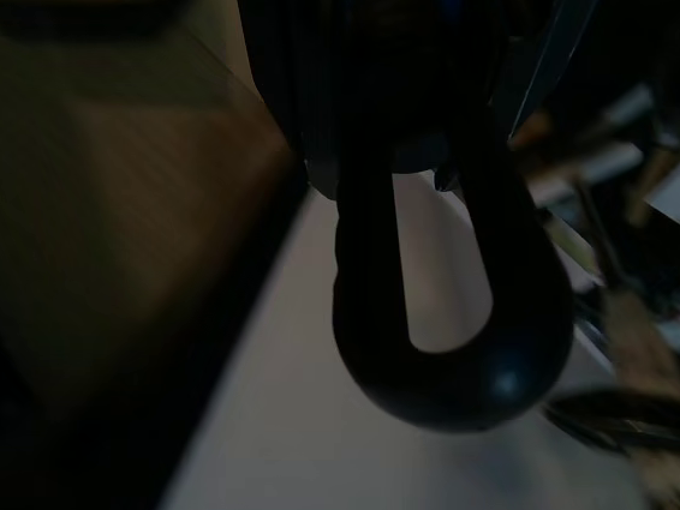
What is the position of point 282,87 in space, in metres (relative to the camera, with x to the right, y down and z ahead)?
(-0.008, -0.025, 0.069)

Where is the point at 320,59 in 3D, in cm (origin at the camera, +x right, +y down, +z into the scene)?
(-0.3, -2.7, 6.5)

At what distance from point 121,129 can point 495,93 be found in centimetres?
88.5

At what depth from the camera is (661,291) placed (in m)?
1.275

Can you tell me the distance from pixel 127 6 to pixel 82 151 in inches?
11.05

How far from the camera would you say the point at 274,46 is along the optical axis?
0.214ft

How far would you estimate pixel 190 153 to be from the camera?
2.714ft

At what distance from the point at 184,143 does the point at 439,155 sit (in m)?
0.830

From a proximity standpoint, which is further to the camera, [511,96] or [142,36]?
[142,36]

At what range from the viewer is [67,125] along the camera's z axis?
816 millimetres

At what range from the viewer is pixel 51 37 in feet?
2.761

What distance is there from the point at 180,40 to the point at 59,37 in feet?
0.689

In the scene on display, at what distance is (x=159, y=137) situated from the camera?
83.0 centimetres

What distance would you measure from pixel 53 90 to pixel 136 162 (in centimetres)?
19.6

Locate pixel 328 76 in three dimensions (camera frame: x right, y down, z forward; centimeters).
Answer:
(-0.2, -2.5, 6.7)

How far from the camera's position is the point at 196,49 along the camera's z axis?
0.900 metres

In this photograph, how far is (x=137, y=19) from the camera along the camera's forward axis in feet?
2.780

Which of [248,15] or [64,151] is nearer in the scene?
[248,15]

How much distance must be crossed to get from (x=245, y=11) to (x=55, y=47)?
0.983 m

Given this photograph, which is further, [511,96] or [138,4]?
[138,4]

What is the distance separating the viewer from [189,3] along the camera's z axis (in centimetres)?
89.4
